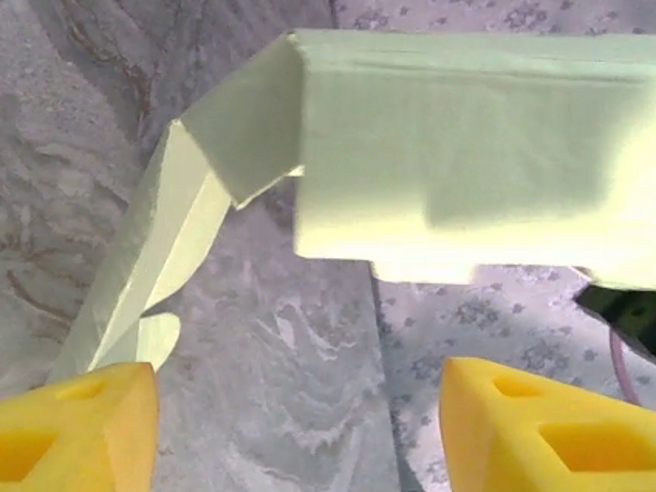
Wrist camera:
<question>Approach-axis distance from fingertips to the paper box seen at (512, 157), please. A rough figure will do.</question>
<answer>4 centimeters.</answer>
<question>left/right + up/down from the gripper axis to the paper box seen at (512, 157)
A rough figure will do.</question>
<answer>Right by 4 centimeters / up by 2 centimeters.</answer>
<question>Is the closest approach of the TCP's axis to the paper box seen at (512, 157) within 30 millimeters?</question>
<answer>no</answer>
